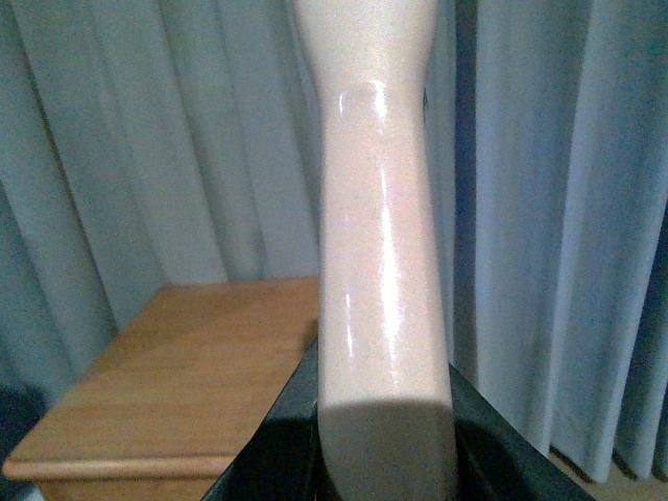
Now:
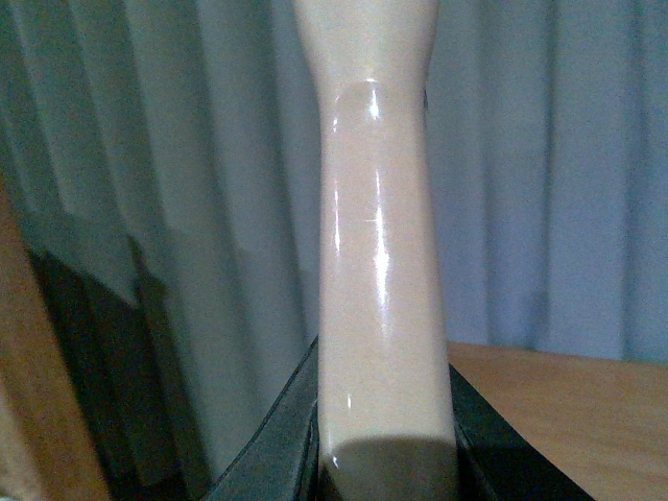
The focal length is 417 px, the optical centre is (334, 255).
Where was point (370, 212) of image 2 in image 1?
moved
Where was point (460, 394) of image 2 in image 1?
on the gripper
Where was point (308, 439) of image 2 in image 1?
on the gripper
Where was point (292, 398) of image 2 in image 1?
on the gripper
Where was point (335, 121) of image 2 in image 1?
moved
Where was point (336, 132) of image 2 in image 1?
moved
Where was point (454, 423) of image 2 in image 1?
on the gripper
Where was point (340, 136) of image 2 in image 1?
moved
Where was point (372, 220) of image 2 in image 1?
moved
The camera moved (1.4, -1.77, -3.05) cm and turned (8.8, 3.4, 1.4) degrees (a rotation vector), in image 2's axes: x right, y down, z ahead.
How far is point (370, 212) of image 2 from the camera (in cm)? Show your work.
Match in image 1: it moved, so can't triangulate
Depth ≈ 8.2 cm
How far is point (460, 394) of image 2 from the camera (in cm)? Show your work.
Match in image 1: it moves with the camera, so can't triangulate
Depth ≈ 7.8 cm
